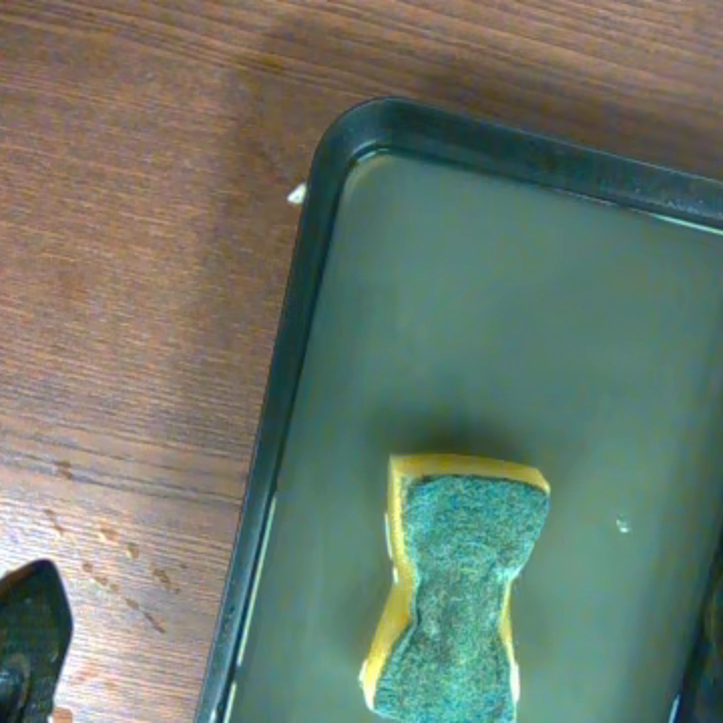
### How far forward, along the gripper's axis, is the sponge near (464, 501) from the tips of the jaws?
4.4 inches or so.

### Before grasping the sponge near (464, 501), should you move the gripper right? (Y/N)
Y

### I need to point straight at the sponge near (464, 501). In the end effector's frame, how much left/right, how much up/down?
Move 1.0 inches right and 2.7 inches down.

